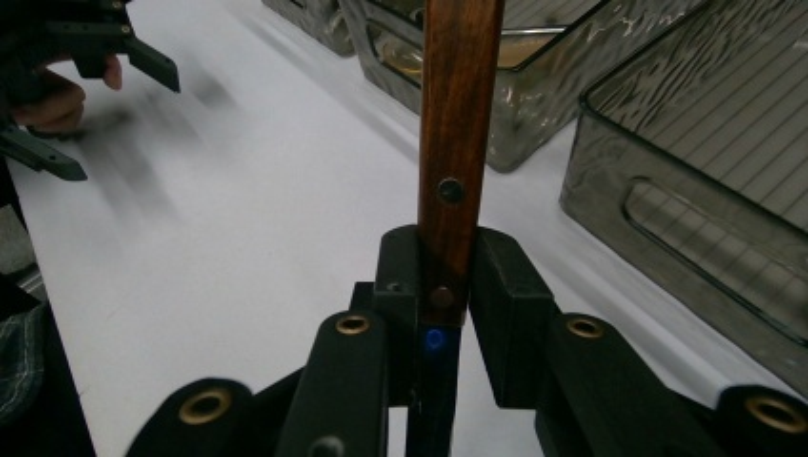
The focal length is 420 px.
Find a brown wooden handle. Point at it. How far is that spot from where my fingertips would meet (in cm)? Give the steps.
Where the fingertips would meet: at (436, 252), depth: about 11.2 cm
Brown wooden handle: at (464, 21), depth: about 7.3 cm
Forward = object depth - fingertip depth = 7.3 - 11.2 = -3.9 cm
Right of the fingertips: about 0.2 cm
Down from the fingertips: about -4.3 cm
Distance = sqrt(forward^2 + right^2 + down^2) = sqrt((-3.9)^2 + 0.2^2 + (-4.3)^2) = 5.8 cm
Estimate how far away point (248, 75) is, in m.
0.356
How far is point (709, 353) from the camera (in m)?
0.181
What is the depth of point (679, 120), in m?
0.240
